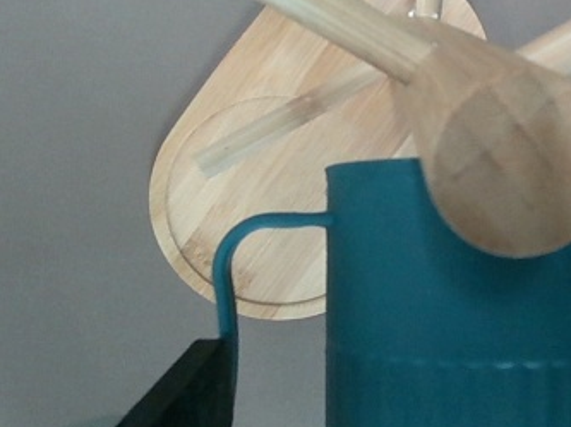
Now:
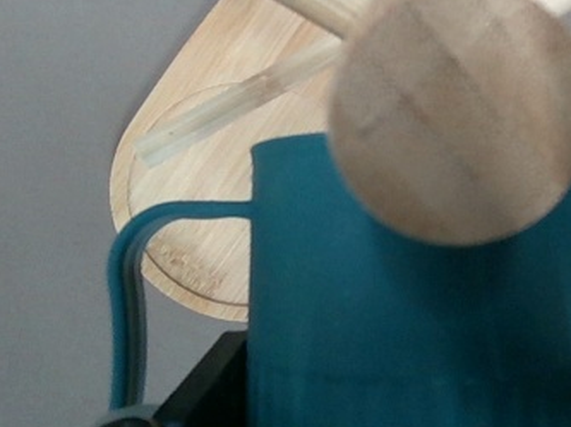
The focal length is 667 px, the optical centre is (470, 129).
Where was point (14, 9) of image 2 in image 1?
[65, 26]
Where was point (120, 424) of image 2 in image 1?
on the gripper
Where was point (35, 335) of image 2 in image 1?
[76, 328]
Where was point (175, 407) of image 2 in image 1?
on the gripper
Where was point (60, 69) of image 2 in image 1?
[106, 82]
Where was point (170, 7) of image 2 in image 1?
[208, 25]
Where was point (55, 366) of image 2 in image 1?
[94, 358]
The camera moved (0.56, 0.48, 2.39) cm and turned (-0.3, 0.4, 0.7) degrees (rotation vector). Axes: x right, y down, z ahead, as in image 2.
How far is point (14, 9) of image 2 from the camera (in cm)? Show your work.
Match in image 1: (65, 26)
Lens distortion: small
Without the rotation = (65, 26) rotated by (0.3, -0.4, -0.7) degrees = (57, 27)
Disparity in x = 57 - 14 = 43 px
Pixels from centre = 57 - 470 = -413 px
Depth = (focal length * move right - pixels from centre * move ahead) / disparity = (667 * 0.56 - (-413) * 2.39) / 43 = (373.52 - (-987.07)) / 43 = 1360.59 / 43 = 31.6 cm
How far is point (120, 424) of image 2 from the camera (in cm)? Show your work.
Match in image 1: it moves with the camera, so can't triangulate
Depth ~ 11.0 cm
